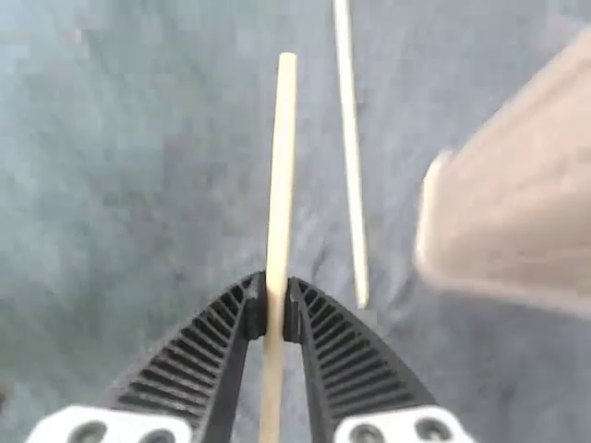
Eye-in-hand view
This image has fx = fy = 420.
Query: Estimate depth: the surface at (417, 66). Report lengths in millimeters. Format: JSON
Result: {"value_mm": 229}
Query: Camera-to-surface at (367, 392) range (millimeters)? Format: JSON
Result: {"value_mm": 86}
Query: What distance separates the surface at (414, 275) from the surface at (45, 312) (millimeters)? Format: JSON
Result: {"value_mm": 186}
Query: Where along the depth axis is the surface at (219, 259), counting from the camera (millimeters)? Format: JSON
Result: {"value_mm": 213}
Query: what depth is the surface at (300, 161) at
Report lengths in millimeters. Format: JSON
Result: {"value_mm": 221}
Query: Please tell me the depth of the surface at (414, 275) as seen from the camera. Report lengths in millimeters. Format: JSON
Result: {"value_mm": 216}
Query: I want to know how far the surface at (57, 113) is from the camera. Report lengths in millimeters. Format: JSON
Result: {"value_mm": 217}
